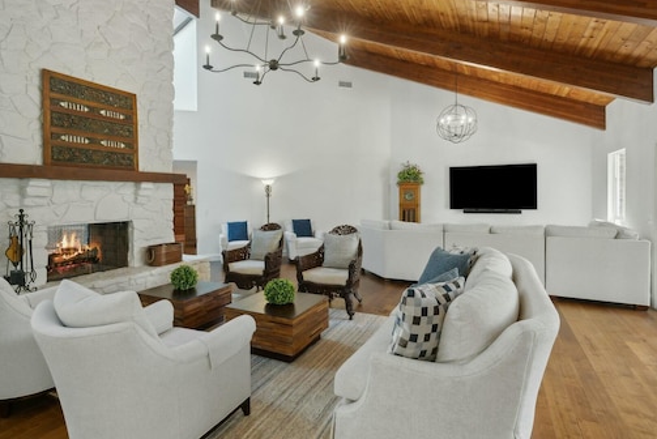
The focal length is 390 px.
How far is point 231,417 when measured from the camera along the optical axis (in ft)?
7.82

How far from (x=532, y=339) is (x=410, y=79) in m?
7.97

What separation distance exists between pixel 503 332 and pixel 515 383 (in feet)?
0.61

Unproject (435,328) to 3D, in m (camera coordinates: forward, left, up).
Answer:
(1.76, -0.47, -0.48)

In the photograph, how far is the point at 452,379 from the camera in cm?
163

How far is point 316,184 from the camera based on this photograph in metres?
8.86

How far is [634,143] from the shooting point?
17.8 feet

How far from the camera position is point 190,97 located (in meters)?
7.77

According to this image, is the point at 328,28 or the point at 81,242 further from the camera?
the point at 328,28

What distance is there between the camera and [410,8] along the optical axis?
5.03 m

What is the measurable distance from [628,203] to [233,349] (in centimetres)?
599

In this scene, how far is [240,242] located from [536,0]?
235 inches

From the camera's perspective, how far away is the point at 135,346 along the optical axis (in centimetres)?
161

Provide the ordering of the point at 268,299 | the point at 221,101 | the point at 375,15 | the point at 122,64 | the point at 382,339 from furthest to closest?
the point at 221,101 > the point at 375,15 > the point at 122,64 > the point at 268,299 > the point at 382,339

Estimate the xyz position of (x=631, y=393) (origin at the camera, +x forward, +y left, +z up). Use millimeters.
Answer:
(2849, -2067, -1191)

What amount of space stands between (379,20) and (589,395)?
5196 mm

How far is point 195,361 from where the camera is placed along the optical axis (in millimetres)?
1880

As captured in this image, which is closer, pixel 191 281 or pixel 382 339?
pixel 382 339

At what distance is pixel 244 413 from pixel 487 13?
4799 mm

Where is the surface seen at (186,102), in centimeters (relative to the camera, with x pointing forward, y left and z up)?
(777, 297, 243)

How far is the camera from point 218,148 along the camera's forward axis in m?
8.02

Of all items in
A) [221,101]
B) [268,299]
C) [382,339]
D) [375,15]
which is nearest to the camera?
[382,339]

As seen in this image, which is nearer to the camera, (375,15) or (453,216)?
(375,15)
